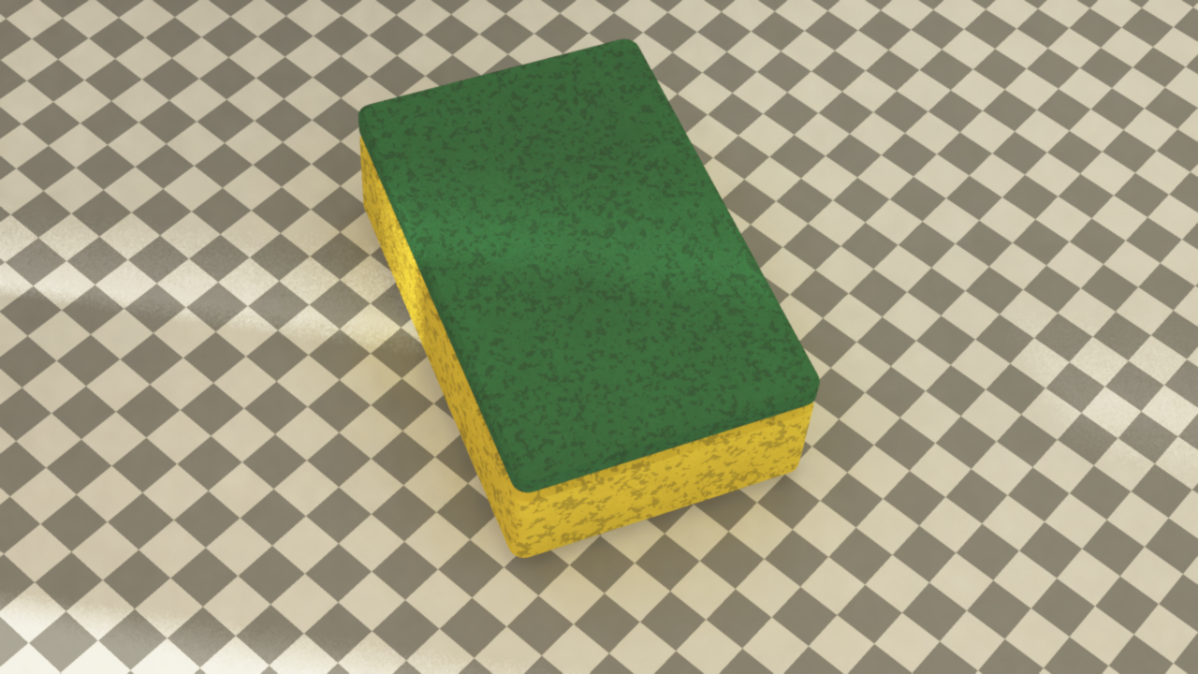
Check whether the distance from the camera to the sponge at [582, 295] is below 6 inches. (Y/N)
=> N.
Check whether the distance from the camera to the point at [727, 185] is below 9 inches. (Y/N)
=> N.
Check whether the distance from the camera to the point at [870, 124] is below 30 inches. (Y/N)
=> Y.
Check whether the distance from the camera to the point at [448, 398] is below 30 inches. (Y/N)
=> Y.
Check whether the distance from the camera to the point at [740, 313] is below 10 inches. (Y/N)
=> N.
